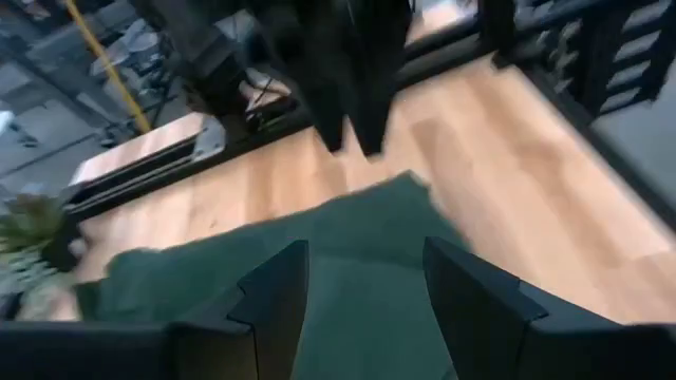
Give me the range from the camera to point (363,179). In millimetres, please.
393 mm
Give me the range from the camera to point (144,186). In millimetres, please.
533 mm
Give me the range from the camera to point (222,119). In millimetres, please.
471 mm
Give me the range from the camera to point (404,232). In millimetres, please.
305 mm
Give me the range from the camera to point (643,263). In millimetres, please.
243 mm
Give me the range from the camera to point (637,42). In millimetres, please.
445 mm
